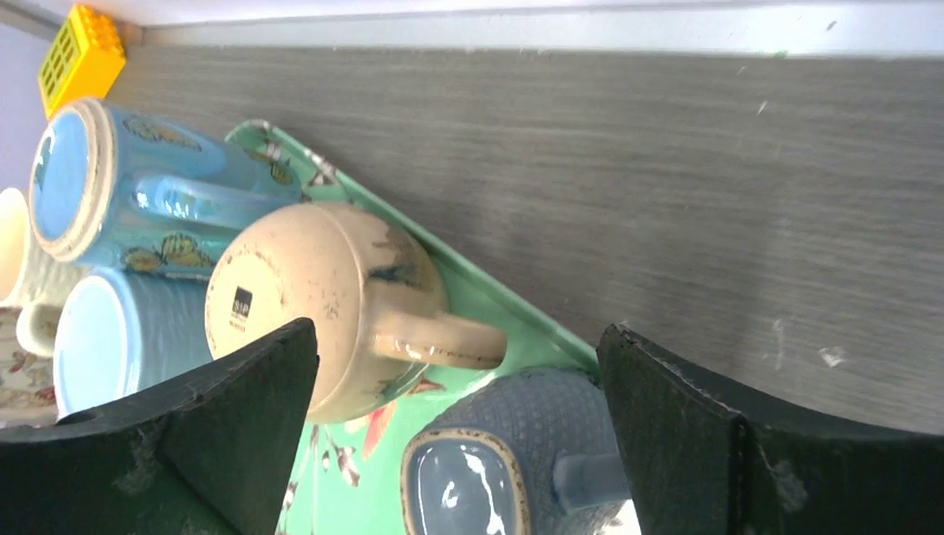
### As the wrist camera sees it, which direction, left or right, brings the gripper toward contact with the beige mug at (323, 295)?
Left.

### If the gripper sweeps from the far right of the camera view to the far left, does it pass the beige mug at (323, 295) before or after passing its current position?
After.

